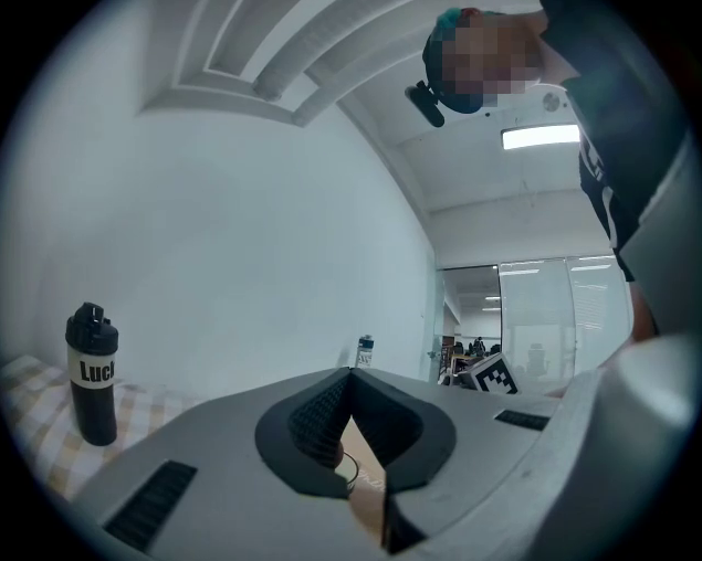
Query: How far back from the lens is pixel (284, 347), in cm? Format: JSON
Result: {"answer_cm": 52.7}
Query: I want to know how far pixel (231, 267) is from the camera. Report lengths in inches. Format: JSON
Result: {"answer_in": 16.6}
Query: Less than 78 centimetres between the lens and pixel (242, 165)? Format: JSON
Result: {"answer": true}
